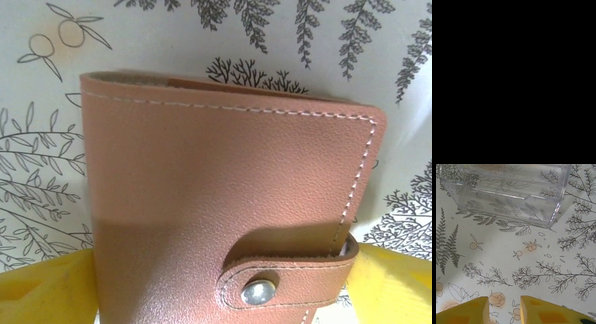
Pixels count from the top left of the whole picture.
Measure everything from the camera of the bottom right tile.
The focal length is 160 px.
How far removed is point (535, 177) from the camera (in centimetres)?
16.1

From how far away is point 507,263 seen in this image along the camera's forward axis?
169mm

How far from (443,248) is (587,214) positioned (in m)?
0.16

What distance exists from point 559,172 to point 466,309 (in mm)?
149

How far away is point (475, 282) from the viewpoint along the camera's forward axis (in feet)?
0.57

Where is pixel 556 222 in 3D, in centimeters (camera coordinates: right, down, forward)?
(4.1, -2.2, 16.2)

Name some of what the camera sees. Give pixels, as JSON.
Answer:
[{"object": "clear plastic box", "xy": [505, 185]}]

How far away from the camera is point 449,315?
6.8 centimetres

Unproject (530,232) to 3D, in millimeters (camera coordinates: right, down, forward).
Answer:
(15, -12, 165)

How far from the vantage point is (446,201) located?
0.17 metres

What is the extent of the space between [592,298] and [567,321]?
0.368 ft

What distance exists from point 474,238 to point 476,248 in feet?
0.04

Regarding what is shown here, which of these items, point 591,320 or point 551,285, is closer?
point 591,320

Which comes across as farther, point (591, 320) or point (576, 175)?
point (576, 175)

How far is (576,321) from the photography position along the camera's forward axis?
63mm

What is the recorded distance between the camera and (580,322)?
0.204 ft

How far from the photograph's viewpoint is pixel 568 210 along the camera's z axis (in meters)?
0.16
